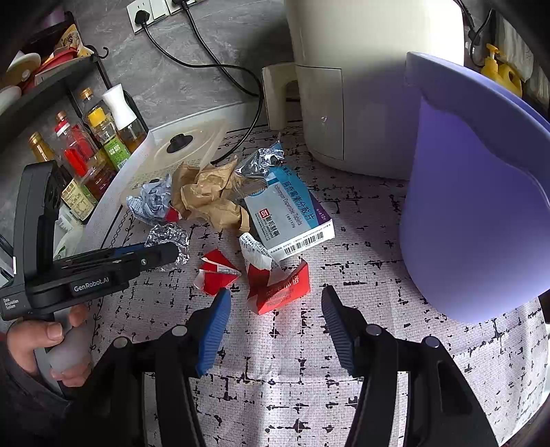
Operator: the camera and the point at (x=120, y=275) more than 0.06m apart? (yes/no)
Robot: yes
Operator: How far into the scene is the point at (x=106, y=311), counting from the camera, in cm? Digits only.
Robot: 19.4
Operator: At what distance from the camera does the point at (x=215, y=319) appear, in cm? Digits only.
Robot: 8.5
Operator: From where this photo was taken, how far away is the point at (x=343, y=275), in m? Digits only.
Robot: 0.177
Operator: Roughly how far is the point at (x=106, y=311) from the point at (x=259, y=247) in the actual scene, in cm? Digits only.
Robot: 22.3
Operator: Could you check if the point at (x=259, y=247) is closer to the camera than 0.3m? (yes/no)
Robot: yes
